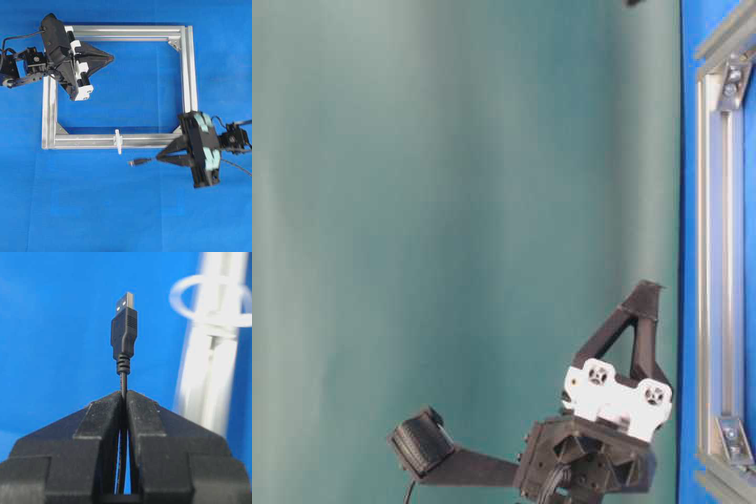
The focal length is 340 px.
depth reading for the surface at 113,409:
122 millimetres
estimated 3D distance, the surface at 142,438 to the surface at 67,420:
28 millimetres
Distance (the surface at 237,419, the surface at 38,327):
167 millimetres
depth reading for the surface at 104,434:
98 millimetres
